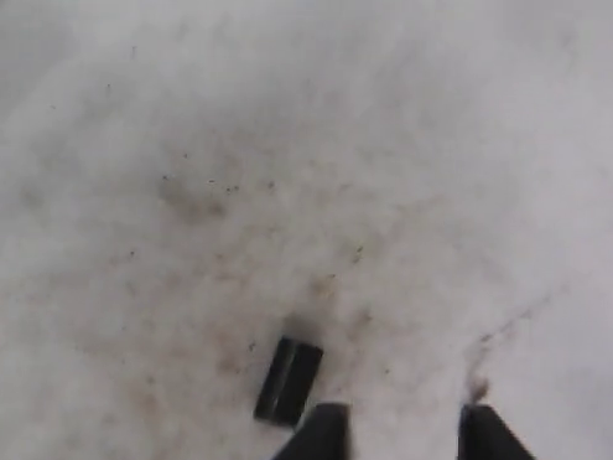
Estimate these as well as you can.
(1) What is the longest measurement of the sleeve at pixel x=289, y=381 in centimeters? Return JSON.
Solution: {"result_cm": 3.4}
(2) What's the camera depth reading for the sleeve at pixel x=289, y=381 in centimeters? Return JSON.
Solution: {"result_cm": 24.5}
